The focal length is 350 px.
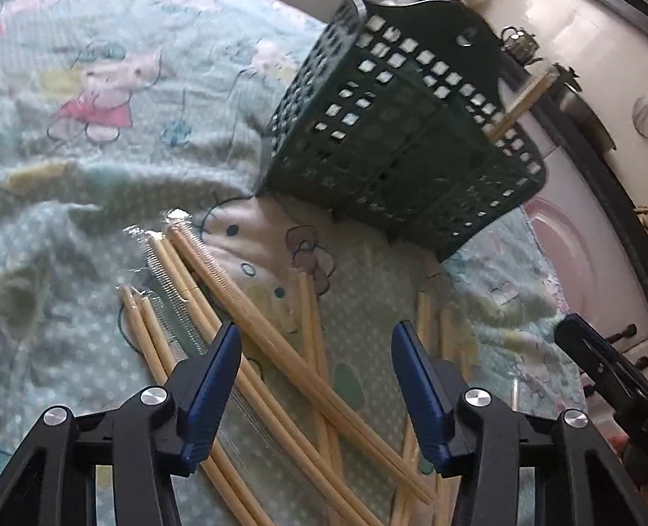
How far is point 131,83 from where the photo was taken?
190mm

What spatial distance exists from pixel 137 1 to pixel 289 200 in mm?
279

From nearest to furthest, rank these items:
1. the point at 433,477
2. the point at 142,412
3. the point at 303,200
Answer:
the point at 142,412, the point at 433,477, the point at 303,200

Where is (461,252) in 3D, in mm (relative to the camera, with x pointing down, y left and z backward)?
(-9, -132, -318)

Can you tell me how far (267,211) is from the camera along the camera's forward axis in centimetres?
20.3

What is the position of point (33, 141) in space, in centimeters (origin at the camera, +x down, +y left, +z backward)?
(-6.2, 15.4, -12.9)

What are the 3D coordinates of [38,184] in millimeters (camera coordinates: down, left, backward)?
(-35, 133, -120)

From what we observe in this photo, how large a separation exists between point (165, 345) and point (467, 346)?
0.213m

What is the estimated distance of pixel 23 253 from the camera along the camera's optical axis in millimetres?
106

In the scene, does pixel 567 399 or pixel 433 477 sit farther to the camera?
pixel 567 399

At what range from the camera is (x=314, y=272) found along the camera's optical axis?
199 millimetres

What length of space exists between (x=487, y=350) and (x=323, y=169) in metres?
0.195

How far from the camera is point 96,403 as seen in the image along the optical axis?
10.3 centimetres

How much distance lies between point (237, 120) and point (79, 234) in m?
0.142

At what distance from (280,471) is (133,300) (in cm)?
9.6

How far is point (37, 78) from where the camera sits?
145 millimetres

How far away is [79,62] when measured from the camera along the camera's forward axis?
0.171m

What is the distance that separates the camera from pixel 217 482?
0.112 metres

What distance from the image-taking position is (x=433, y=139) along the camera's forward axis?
0.187m

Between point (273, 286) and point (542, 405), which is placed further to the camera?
point (542, 405)

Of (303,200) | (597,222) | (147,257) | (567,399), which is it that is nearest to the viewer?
(147,257)

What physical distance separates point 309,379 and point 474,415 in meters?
0.097

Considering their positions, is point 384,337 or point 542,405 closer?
point 384,337
